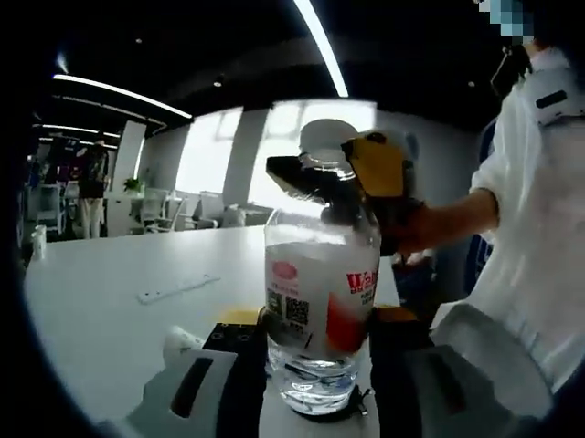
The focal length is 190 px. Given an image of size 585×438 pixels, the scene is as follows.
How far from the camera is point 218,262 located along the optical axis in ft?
2.26

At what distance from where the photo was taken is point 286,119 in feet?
8.87

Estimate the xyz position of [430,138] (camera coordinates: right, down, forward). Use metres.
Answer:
(1.582, -1.157, 2.048)

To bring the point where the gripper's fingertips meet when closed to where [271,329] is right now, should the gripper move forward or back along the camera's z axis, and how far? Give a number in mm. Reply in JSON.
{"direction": "back", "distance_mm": 35}

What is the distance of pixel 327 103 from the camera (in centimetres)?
244.6

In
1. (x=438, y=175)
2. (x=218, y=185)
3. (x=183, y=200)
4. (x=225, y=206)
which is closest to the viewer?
(x=183, y=200)

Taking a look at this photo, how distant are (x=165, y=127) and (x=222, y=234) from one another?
5.42 m

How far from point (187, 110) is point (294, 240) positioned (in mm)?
5054

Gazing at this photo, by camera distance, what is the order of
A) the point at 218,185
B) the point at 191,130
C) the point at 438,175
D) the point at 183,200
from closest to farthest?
1. the point at 183,200
2. the point at 438,175
3. the point at 218,185
4. the point at 191,130

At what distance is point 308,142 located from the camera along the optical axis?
90 mm

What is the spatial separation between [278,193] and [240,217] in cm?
75.7

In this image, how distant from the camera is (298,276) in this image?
77 millimetres

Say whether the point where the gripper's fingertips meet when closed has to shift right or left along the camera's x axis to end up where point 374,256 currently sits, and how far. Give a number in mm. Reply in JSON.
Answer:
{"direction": "right", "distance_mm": 30}

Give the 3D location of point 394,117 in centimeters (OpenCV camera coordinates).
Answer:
(112.6, -146.3, 216.8)

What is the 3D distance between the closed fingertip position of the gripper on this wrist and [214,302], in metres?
0.41

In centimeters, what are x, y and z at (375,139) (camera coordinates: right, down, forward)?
(6.9, -9.2, 18.7)

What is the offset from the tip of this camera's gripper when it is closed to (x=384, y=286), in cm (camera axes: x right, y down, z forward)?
(31.1, 21.3, 62.7)

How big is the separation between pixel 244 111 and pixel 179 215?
2.14m

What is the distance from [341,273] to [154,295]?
0.52m

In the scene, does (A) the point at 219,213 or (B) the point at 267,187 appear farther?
(B) the point at 267,187

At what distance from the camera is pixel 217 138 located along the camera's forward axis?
3.26 m

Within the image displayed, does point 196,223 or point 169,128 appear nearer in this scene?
point 196,223

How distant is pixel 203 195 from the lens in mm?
2117

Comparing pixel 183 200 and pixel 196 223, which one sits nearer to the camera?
pixel 183 200

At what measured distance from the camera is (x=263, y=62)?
1.95 metres

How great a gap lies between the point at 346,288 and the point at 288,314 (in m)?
0.03

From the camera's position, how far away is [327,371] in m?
0.08
